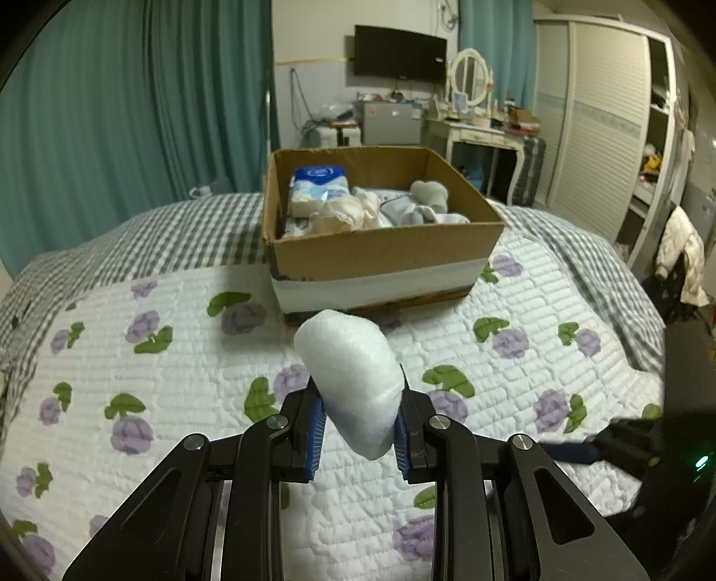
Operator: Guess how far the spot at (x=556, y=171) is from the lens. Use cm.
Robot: Somewhere near 176.4 centimetres.
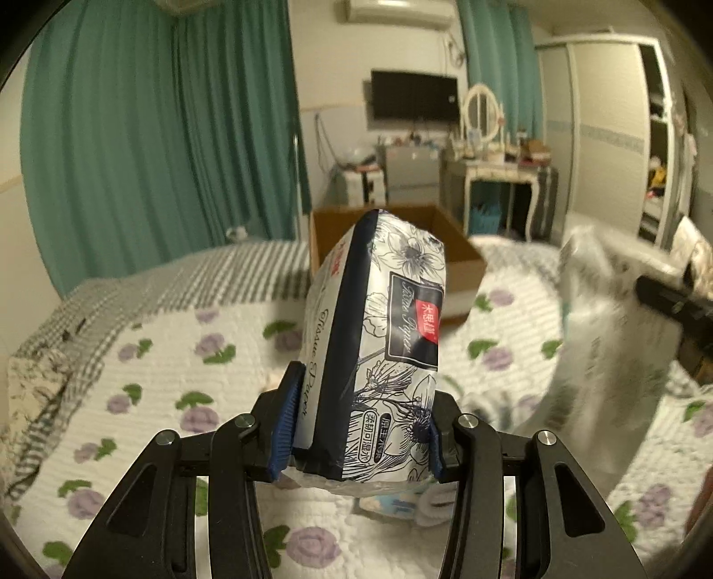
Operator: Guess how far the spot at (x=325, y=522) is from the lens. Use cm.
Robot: Somewhere near 18.0 centimetres.
